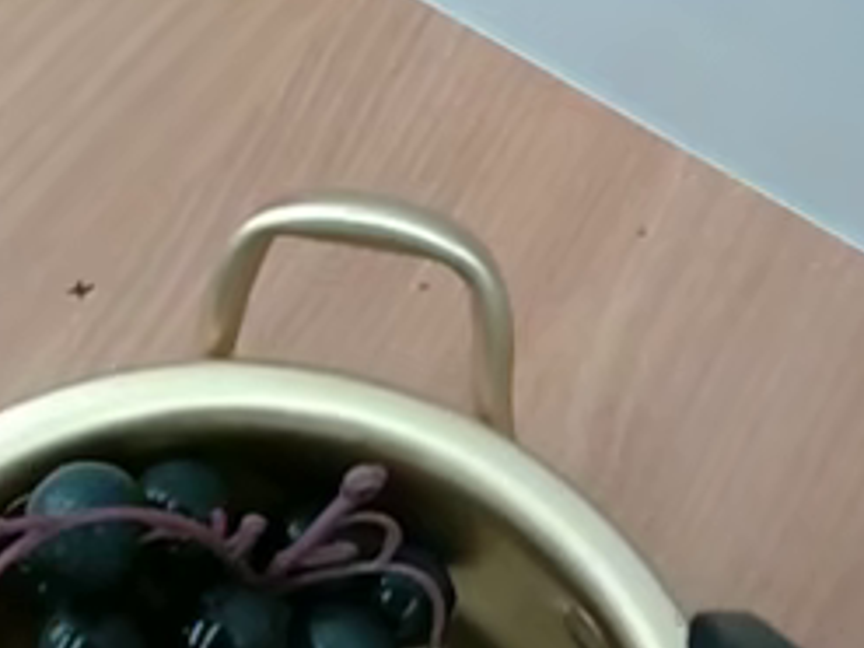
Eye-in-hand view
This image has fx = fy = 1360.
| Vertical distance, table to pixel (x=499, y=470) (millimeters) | 75 |
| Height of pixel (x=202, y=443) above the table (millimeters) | 70 |
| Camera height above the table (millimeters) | 290 |
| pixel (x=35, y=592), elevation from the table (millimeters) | 71 |
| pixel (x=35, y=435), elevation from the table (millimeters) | 74 |
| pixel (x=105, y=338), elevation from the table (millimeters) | 0 |
